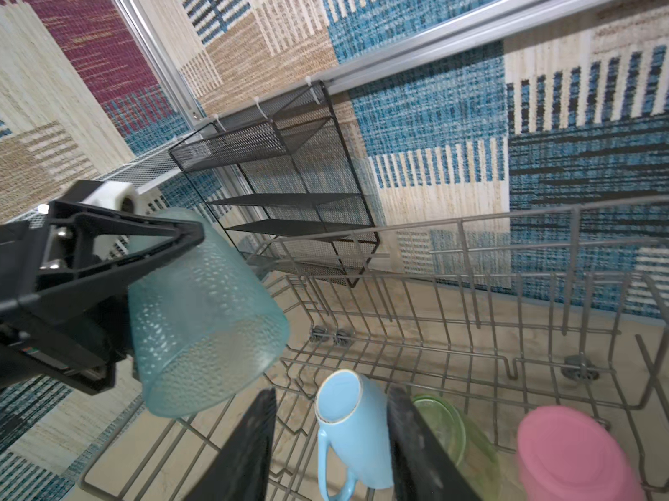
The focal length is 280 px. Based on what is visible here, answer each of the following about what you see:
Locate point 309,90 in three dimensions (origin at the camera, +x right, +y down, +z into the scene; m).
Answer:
(-0.039, -0.228, 0.426)

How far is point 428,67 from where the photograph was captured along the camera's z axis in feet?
1.20

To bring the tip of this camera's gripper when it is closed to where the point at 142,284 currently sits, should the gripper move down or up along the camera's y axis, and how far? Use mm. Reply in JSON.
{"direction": "up", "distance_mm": 32}

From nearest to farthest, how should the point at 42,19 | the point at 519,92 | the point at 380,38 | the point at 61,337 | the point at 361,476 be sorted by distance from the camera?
the point at 61,337 → the point at 361,476 → the point at 519,92 → the point at 380,38 → the point at 42,19

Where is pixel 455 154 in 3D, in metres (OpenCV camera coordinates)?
(0.180, -0.134, 0.419)

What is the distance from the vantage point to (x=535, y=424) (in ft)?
0.72

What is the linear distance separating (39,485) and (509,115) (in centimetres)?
98.5

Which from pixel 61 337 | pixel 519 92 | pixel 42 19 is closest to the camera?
pixel 61 337

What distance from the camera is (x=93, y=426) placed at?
0.59 metres

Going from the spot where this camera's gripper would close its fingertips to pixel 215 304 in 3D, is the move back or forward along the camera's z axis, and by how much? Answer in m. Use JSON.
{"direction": "forward", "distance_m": 0.049}

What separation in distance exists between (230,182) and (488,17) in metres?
0.65

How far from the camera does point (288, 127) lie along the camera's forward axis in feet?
1.63

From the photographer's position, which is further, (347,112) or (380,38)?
(347,112)

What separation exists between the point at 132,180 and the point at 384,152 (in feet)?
1.65

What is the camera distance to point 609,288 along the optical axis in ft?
1.35

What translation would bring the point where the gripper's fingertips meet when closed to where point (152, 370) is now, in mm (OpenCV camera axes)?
(-84, 4, 38)

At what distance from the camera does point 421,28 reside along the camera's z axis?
0.34 meters

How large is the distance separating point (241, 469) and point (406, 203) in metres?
0.50

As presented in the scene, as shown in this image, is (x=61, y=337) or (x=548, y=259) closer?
(x=61, y=337)

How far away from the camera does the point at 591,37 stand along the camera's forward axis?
27.7 cm

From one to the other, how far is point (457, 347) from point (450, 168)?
261 millimetres

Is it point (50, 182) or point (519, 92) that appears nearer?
point (519, 92)

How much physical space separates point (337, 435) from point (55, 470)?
0.65 metres

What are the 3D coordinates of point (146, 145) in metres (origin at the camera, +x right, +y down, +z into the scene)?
(-0.415, -0.219, 0.617)

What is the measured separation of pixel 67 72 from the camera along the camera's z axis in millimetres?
508

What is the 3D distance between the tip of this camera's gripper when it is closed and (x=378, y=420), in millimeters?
225

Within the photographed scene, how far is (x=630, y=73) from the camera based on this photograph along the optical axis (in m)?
0.28
